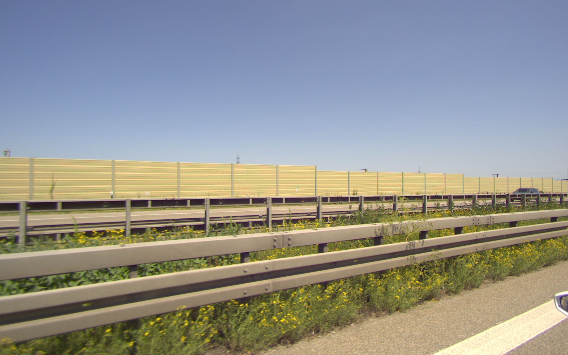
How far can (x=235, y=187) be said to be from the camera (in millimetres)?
28583

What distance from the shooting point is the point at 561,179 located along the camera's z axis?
69709mm

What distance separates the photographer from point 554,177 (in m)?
67.8

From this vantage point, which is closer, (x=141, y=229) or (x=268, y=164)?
(x=141, y=229)

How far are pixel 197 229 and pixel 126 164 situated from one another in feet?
72.1

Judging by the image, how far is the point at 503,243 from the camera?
17.8 ft

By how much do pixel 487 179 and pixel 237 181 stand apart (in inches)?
1881

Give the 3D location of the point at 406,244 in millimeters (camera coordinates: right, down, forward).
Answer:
(1600, 830, 3883)

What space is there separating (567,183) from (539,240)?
91375 mm

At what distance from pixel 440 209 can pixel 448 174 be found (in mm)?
44756

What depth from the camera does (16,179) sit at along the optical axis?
2038 centimetres

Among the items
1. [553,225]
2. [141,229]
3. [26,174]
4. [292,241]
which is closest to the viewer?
[292,241]

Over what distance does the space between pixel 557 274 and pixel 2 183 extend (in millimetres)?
28431

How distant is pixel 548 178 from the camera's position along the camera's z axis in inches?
2597

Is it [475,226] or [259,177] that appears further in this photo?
[259,177]

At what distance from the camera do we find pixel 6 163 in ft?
66.1

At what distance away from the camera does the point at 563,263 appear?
5.35 metres

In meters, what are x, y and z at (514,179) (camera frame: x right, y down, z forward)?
(45.38, -0.04, 57.91)

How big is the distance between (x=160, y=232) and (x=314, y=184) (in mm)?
29004

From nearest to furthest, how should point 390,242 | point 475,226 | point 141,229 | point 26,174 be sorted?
point 390,242
point 141,229
point 475,226
point 26,174

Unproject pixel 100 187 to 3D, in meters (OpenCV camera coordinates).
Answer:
(-14.62, 0.56, 22.94)

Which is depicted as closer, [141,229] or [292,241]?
[292,241]

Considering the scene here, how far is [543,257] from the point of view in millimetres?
5554
